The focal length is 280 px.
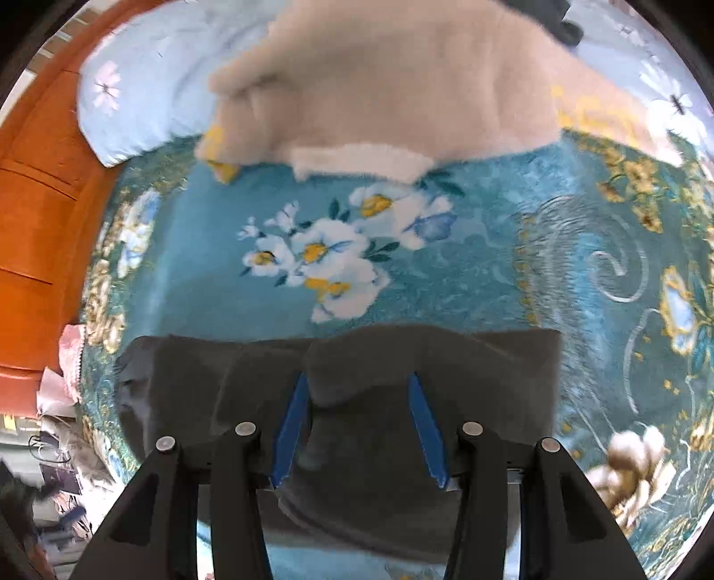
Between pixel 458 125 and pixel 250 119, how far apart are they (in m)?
0.22

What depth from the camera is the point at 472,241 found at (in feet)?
0.68

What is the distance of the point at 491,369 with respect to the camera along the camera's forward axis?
0.16m

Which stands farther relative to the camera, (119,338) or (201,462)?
(119,338)

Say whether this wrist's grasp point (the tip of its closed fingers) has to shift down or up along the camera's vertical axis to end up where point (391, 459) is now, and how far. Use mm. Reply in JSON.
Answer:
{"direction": "down", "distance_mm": 62}

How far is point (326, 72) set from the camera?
207 mm

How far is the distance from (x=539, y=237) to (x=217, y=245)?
34.0 centimetres

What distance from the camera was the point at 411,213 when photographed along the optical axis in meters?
0.23

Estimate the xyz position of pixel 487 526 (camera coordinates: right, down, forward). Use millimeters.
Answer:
(29, 49, 42)

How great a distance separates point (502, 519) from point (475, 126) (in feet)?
0.84

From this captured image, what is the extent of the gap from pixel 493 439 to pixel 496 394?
0.10 meters

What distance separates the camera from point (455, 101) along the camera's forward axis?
174mm

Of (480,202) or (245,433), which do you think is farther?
(480,202)

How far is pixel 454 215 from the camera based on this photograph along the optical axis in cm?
21.5

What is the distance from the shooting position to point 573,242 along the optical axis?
17.4 centimetres

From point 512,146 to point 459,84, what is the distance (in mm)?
72

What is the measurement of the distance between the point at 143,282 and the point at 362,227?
1.215 feet

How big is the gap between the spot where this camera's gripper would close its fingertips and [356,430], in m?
0.06

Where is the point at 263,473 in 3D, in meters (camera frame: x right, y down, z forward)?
(-0.025, 0.046, 0.062)

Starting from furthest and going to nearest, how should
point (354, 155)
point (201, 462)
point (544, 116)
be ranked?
point (354, 155), point (544, 116), point (201, 462)

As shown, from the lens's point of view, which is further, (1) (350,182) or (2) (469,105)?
(1) (350,182)

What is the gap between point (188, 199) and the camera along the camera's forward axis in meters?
0.34

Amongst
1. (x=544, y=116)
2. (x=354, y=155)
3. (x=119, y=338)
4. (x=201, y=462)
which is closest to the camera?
(x=201, y=462)

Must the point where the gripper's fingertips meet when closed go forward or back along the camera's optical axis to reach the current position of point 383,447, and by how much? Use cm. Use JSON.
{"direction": "forward", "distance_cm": 3.0}

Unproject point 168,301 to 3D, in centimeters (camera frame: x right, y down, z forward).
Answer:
(-26.0, -0.6, 31.7)

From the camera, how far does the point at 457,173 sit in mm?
220

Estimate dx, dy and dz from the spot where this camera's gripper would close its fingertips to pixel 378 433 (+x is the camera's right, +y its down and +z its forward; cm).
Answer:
(1.3, 4.4, 3.3)
